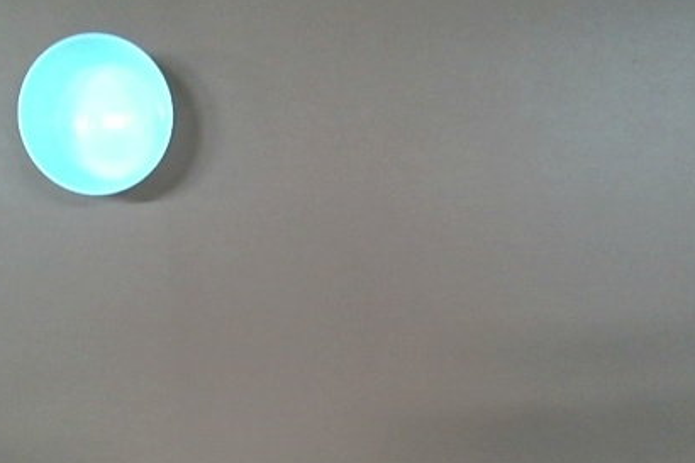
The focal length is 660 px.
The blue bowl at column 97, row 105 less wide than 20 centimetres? Yes
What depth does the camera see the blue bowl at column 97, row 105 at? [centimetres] The blue bowl at column 97, row 105 appears at a camera distance of 53.4 centimetres.
